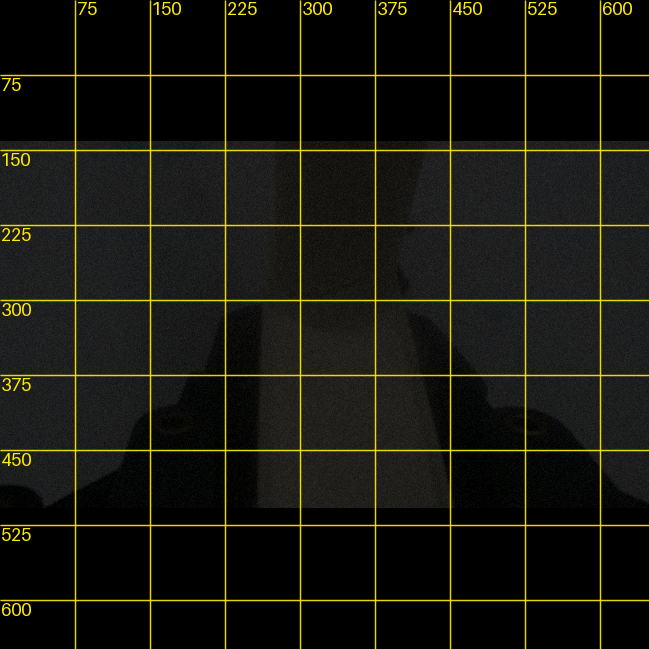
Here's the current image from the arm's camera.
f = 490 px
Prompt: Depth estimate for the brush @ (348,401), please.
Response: About 8.2 centimeters.

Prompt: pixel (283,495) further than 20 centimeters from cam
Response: No.

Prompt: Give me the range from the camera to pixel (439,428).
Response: About 8.1 centimeters.

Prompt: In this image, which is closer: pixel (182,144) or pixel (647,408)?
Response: Pixel (647,408).

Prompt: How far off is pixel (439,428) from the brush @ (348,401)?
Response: About 1.6 centimeters.

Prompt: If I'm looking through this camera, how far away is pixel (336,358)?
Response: About 8.8 centimeters.

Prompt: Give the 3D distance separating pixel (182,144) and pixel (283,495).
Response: About 25.1 centimeters.

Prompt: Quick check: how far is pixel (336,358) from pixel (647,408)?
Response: About 16.9 centimeters.

